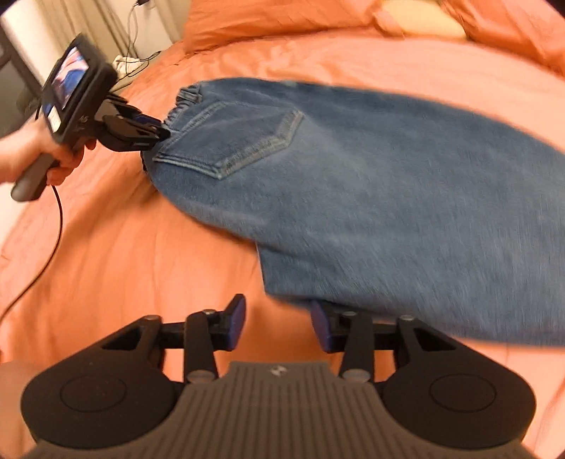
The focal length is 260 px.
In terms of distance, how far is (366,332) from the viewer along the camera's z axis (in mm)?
80

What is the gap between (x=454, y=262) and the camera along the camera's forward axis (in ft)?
0.457

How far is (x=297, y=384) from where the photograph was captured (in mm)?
54

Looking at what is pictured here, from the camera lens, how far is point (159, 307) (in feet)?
0.592

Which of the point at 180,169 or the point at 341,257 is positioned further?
the point at 180,169

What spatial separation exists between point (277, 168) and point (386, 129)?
11.1cm

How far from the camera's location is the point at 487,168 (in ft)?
0.530

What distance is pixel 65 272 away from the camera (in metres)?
0.245

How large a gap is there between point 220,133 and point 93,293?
0.682 ft

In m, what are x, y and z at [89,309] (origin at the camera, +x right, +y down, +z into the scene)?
(-0.192, 0.067, 0.203)

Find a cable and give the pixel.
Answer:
(52, 254)

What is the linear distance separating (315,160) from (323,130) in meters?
0.049

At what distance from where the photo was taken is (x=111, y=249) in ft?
0.764

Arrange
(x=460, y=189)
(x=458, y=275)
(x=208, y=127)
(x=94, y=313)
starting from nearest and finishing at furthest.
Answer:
(x=458, y=275)
(x=460, y=189)
(x=94, y=313)
(x=208, y=127)

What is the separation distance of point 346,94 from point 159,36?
4.224 ft

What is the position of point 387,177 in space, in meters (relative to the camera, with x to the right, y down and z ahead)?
(0.081, -0.051, 0.184)

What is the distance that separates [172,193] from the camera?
0.761ft

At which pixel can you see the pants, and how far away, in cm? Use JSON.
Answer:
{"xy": [370, 183], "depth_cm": 18.3}

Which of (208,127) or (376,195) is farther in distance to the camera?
(208,127)

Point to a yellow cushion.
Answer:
(420,17)
